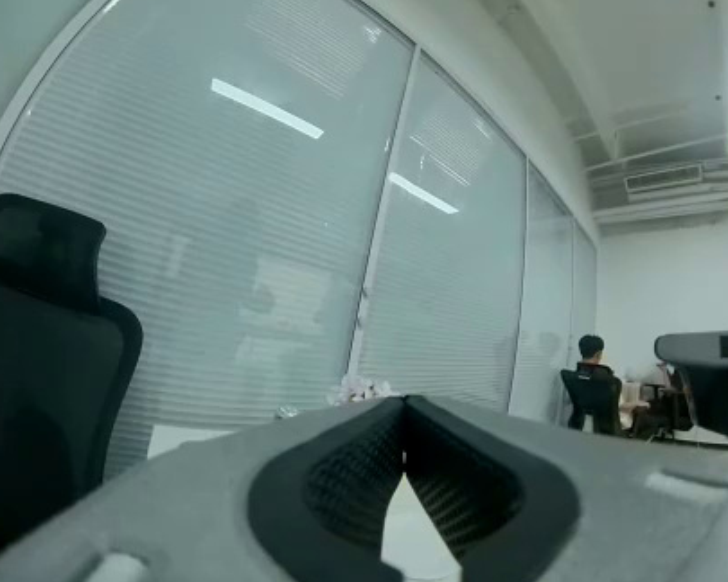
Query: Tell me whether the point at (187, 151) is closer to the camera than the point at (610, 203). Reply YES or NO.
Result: YES
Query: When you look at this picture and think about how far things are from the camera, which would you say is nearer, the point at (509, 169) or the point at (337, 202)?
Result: the point at (337, 202)
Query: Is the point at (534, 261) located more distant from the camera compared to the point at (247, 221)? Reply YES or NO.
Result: YES
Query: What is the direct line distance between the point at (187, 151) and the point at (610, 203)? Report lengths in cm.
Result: 411.1 cm
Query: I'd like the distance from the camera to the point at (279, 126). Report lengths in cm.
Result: 70.8 cm
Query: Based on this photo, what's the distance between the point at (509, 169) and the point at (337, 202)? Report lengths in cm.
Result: 121.5 cm
